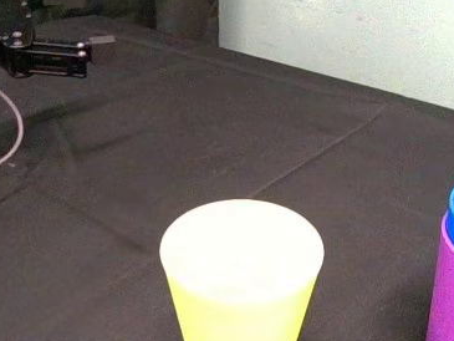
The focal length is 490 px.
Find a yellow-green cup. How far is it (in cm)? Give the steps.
Position in the image: (240, 258)
Edges: (168, 280), (301, 323)
Span in pixels = sqrt((301 - 168)^2 + (323 - 280)^2) = 140 px
Real span: about 5.6 cm
Distance from the camera = focal length * real span / span in pixels = 490 * 5.6 / 140 = 19.6 cm
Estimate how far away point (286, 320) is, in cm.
18.4
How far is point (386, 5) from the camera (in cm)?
73.7
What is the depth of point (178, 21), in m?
0.851
